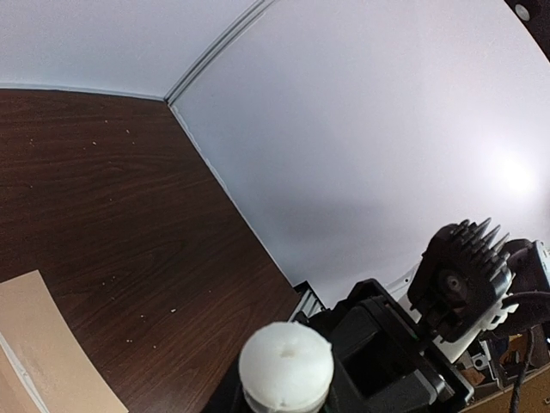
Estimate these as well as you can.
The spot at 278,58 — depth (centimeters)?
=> It's roughly 70.9 cm from the lens.
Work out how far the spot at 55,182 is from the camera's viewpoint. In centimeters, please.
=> Roughly 36.9 cm.
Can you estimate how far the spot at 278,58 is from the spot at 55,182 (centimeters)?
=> Just about 62.0 cm.
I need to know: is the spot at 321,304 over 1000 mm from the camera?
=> no
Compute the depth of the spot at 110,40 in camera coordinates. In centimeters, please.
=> The camera is 47.8 cm from the spot at 110,40.
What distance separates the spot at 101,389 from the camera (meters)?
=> About 0.268 m from the camera.
